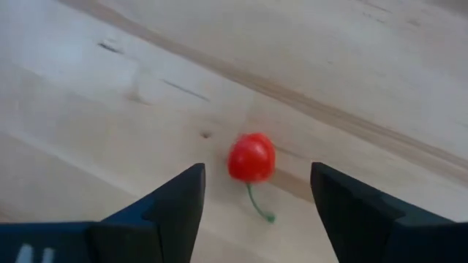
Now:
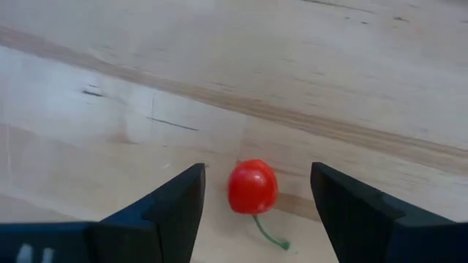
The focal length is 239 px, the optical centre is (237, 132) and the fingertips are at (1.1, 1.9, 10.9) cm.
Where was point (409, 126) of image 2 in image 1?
[403, 124]
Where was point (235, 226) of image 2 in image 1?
[229, 196]
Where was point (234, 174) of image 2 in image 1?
[236, 145]
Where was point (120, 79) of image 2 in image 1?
[138, 38]
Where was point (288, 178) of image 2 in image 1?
[284, 155]
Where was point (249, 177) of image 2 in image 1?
[251, 149]
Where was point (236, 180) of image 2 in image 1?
[238, 151]
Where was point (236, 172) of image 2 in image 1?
[238, 143]
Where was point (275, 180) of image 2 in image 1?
[273, 155]
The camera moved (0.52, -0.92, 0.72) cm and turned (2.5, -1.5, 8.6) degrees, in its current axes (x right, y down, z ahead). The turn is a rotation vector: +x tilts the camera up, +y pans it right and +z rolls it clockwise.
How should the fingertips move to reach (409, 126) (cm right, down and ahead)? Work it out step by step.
Match in image 1: (403, 124)
Lens distortion: small
Corrected for the turn = (403, 124) rotated by (-2.5, 1.5, -8.6) degrees = (410, 109)
Shift in y = 109 - 126 = -17 px
Pixels from centre = 109 - 132 = -23 px
Depth = (focal length * move down - pixels from centre * move ahead) / shift = (239 * (-0.92) - (-23) * 0.72) / (-17) = (-219.88 - (-16.56)) / (-17) = -203.32 / (-17) = 12.0 cm
Right of the camera = (x - centre x) * depth / focal length = (409 - 237) * 12.0 / 239 = 8.6 cm
Down from the camera = (y - centre y) * depth / focal length = (126 - 132) * 12.0 / 239 = -0.3 cm
From the fingertips = (right, down, depth) - fingertips = (8.6, -0.3, 12.0) - (1.1, 1.9, 10.9) = (7.5, -2.2, 1.1) cm
If I closed now, would that point be between the fingertips? no
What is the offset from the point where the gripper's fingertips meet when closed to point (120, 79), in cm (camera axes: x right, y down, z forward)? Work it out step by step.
Match in image 1: (138, 38)
Lens distortion: small
Corrected for the turn = (138, 38) rotated by (-2.5, 1.5, -8.6) degrees = (135, 66)
Shift in x = 135 - 120 = 15 px
Pixels from centre = 135 - 237 = -102 px
Depth = (focal length * move right - pixels from centre * move ahead) / shift = (239 * 0.52 - (-102) * 0.72) / 15 = (124.28 - (-73.44)) / 15 = 197.72 / 15 = 13.2 cm
Right of the camera = (x - centre x) * depth / focal length = (120 - 237) * 13.2 / 239 = -6.5 cm
Down from the camera = (y - centre y) * depth / focal length = (79 - 132) * 13.2 / 239 = -2.9 cm
From the fingertips = (right, down, depth) - fingertips = (-6.5, -2.9, 13.2) - (1.1, 1.9, 10.9) = (-7.6, -4.8, 2.3) cm
If I closed now, would that point be between the fingertips? no
